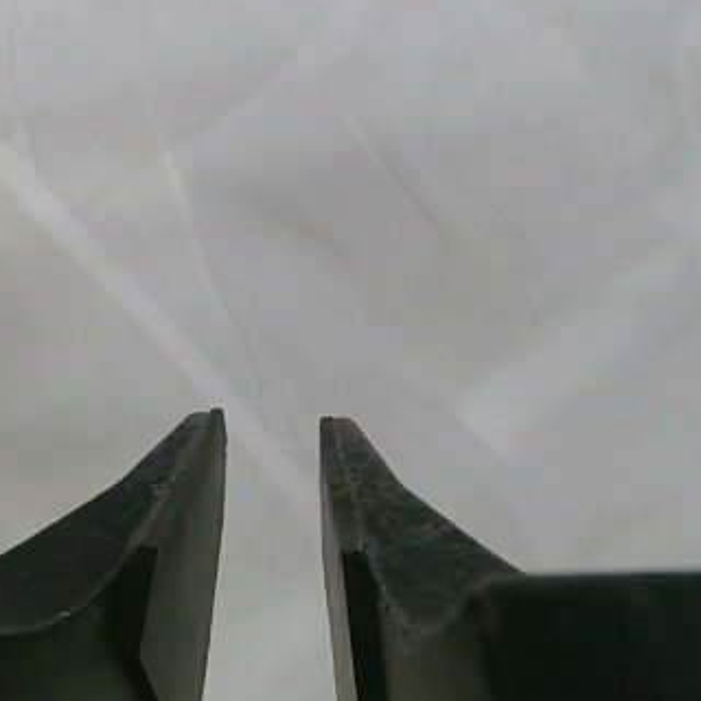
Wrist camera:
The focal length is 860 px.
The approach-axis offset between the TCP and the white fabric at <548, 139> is 132 millimeters.
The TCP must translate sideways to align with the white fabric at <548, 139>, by 82 millimeters right.
